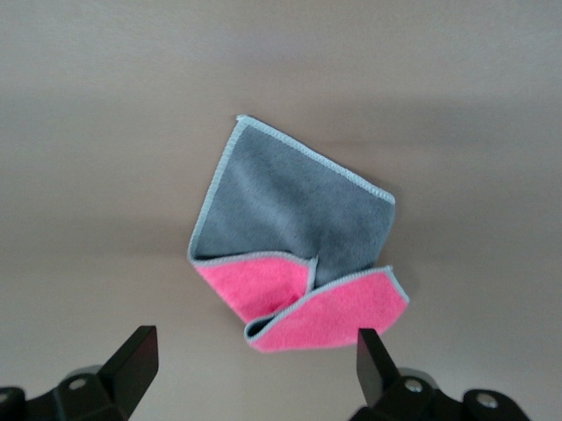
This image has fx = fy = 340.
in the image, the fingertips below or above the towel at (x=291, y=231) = Below
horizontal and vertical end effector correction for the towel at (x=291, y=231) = Right by 19 millimeters, up by 30 millimeters
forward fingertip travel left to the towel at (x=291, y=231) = 116 millimeters
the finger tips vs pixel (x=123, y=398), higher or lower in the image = Higher
